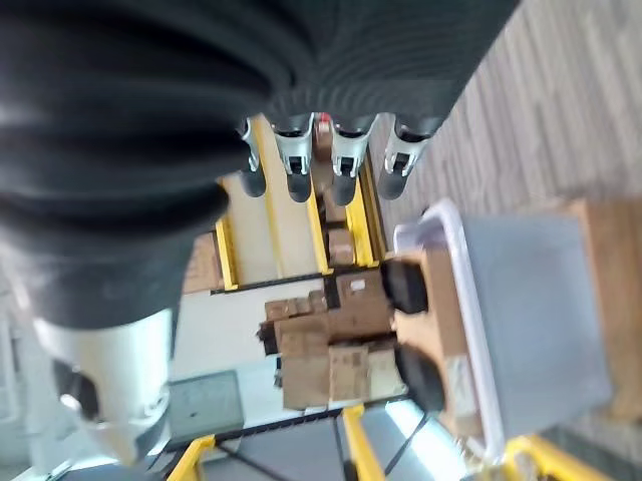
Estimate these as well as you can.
[request] Depth estimate for pixel x=88, y=61, please.
[reply] 4.7 centimeters.
[request] Depth of pixel x=131, y=112 from the viewer?
[reply] 5.3 centimeters.
[request] Quick sanity check: pixel x=296, y=53 more than 3 centimeters out from the camera? (Y/N)
[reply] Y.
[request] Which one is deeper in the image, pixel x=343, y=131 or pixel x=536, y=410?
[reply] Pixel x=536, y=410.
[request] What's the z-distance of pixel x=547, y=232 from the camera?
[reply] 69.9 centimeters.
[request] What's the z-distance of pixel x=186, y=152 from the camera?
[reply] 6.1 centimeters.
